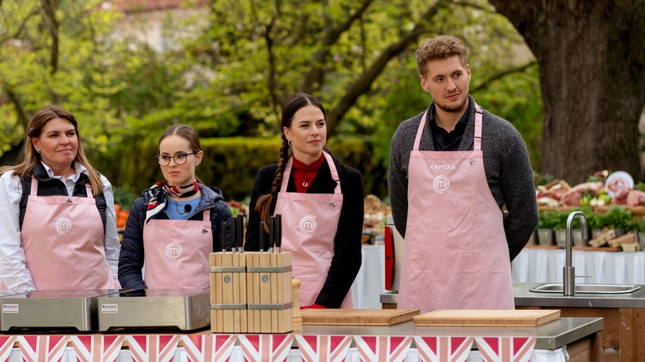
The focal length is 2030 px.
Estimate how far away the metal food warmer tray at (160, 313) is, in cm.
653.1
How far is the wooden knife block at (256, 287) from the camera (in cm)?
631.6
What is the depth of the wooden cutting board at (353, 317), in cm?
670.7
